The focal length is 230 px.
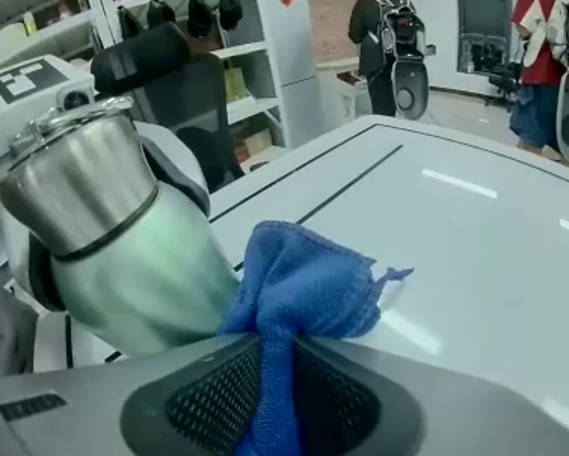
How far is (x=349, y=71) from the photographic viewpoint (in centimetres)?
212.5

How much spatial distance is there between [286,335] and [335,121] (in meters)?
2.608

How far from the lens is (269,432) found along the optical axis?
0.277 ft

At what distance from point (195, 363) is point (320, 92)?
2526mm

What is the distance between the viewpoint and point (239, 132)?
186.7 centimetres

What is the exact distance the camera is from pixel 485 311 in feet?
0.378

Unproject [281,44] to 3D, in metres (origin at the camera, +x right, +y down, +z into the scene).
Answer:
(-0.020, -1.386, 1.446)

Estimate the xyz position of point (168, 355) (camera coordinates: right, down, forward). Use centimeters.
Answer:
(-4.3, 4.8, 7.4)

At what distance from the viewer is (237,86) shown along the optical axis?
1.485 m

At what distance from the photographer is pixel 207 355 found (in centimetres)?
7.9

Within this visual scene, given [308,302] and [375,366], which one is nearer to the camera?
[375,366]

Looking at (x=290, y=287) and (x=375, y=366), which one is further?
(x=290, y=287)

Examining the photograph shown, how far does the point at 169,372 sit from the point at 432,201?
23.6cm

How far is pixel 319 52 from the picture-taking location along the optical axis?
2.378m

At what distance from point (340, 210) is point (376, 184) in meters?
0.058

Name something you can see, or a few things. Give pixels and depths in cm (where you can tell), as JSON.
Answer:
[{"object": "bunched blue cloth", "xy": [299, 284], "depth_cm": 10.5}, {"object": "bottle", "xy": [126, 246]}]

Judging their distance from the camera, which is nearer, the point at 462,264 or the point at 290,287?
the point at 290,287

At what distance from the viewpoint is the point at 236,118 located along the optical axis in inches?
56.89
